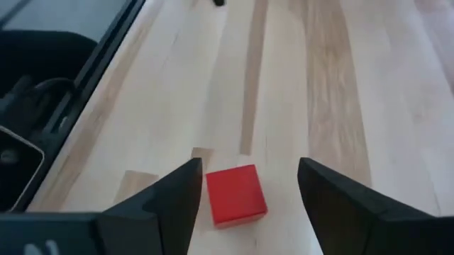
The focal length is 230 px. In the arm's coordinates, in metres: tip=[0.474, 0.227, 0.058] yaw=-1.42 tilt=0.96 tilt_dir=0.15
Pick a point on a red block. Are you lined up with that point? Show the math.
Red block: pixel (237, 199)
Spot straight below the gripper: (249, 188)
Error right in the image ~ -0.007 m
Error up in the image ~ -0.006 m
Image right, in the arm's axes = (cos(yaw), sin(yaw)) = (cos(-1.42), sin(-1.42)) = (0.150, -0.989)
Image up, in the arm's axes = (-sin(yaw), cos(yaw)) = (0.989, 0.150)
Move = error right * image right + error up * image up = -0.007 * (0.150, -0.989) + (-0.006) * (0.989, 0.150) = (-0.007, 0.006) m
Target = tip + move = (0.474, 0.227) + (-0.007, 0.006) = (0.467, 0.233) m
Distance to move = sqrt((-0.007)**2 + 0.006**2) = 0.009 m
Lined up (within 0.02 m)? 0.009 < 0.02, so yes
